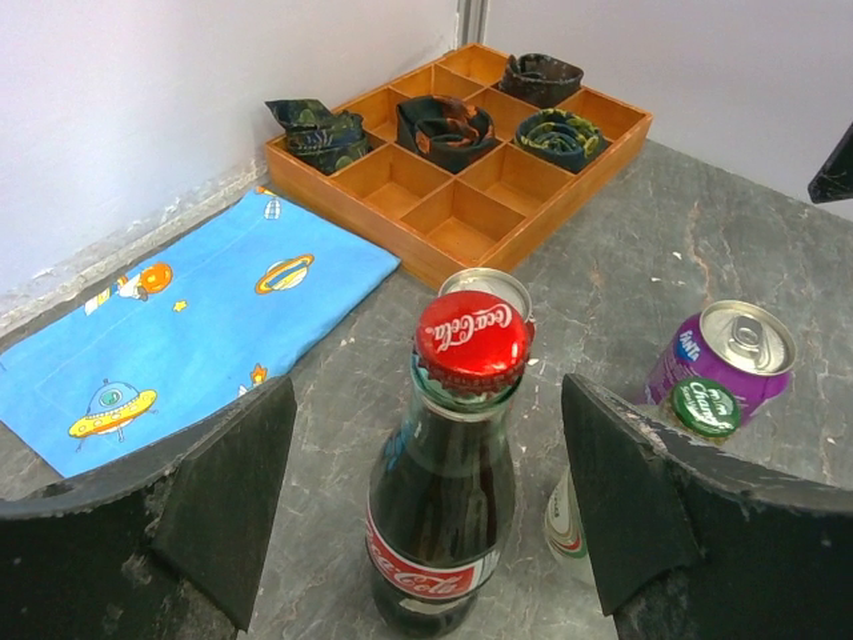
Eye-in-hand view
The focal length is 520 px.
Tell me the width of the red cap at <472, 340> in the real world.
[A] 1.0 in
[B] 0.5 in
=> [A]
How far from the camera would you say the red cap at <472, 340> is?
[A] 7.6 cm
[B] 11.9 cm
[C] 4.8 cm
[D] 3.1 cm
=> [B]
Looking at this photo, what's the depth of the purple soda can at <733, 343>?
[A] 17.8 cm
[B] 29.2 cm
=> [B]
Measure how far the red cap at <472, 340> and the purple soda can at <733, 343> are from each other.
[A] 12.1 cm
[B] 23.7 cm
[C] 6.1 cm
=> [B]
